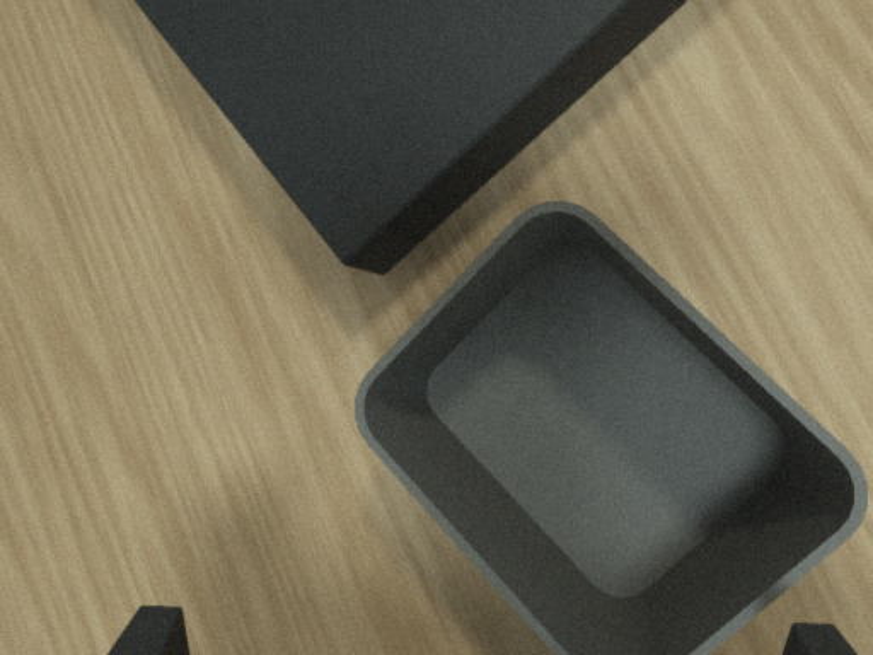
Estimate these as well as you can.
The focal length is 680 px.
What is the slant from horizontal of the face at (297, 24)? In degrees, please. 0°.
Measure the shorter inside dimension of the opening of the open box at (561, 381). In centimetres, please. 6.2 centimeters.
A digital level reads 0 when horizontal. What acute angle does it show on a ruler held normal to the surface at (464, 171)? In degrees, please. 0°.
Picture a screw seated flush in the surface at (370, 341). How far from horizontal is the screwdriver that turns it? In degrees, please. 90°.
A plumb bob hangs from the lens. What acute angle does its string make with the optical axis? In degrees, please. 15°.
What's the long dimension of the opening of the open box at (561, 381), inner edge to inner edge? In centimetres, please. 8.0 centimeters.
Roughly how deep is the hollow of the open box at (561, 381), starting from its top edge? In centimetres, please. 4.9 centimeters.
